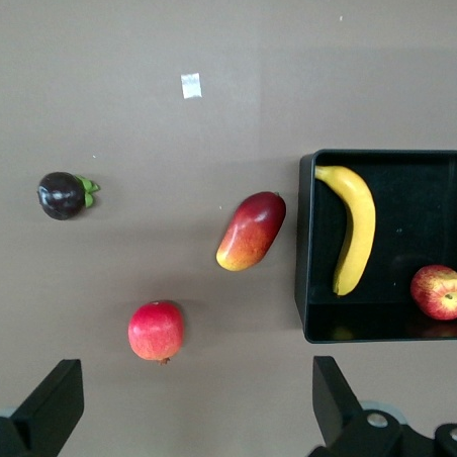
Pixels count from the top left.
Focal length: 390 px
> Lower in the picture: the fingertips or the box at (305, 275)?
the fingertips
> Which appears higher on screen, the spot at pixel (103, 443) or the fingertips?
the fingertips
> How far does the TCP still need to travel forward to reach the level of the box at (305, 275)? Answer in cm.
~31.4 centimetres
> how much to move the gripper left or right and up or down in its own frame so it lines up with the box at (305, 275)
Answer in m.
right 0.109 metres, down 0.035 metres
